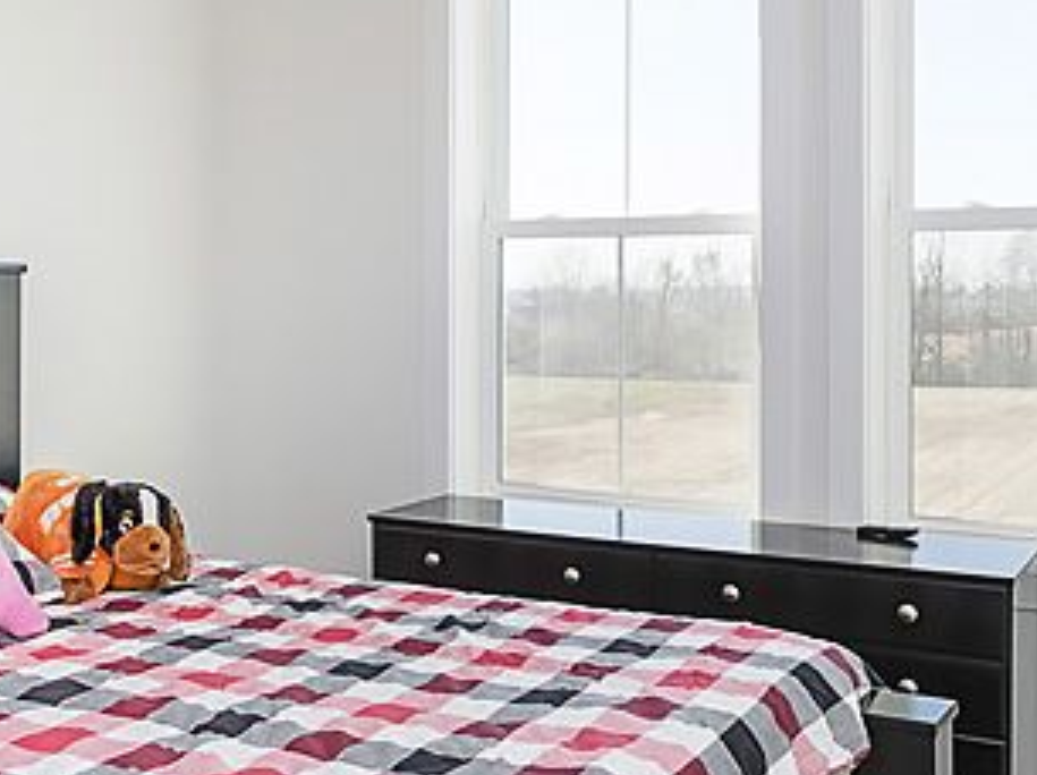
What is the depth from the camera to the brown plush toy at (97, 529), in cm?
297.1
